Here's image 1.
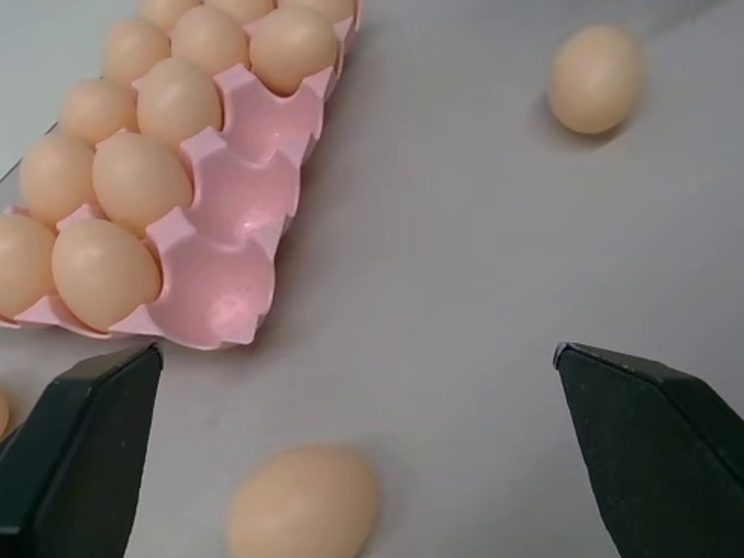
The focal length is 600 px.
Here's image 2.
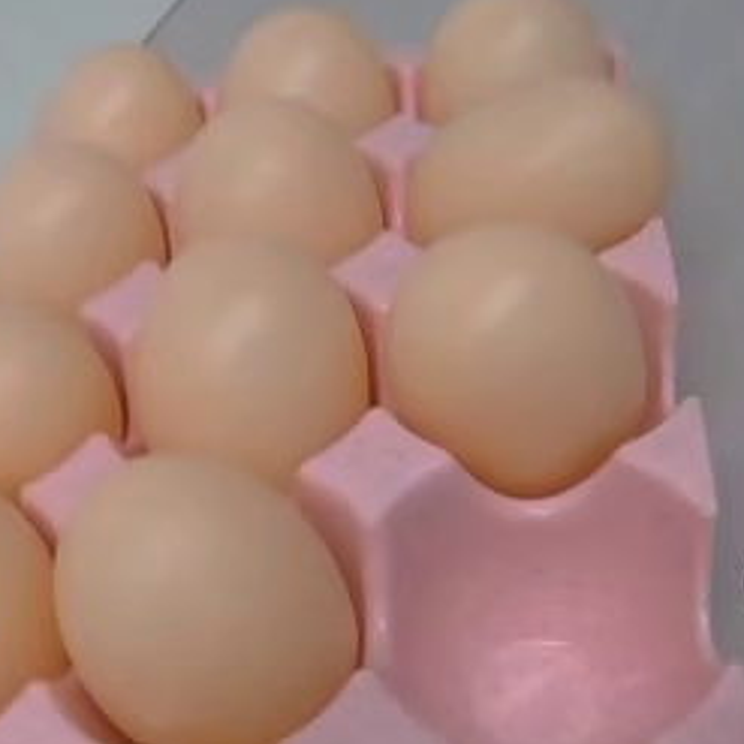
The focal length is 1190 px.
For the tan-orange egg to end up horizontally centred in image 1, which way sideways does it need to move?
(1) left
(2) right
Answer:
2
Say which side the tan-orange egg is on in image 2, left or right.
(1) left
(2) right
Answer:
1
